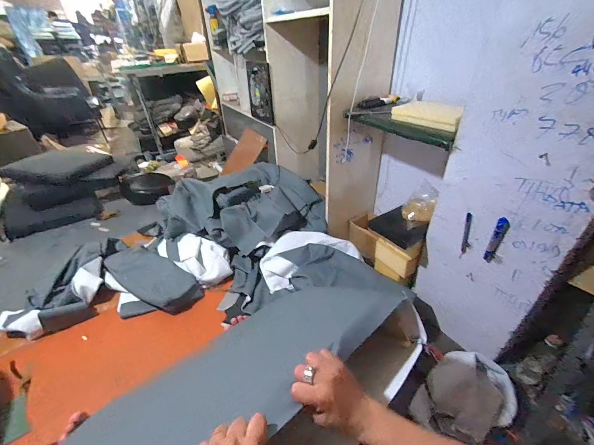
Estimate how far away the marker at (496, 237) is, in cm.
71.6
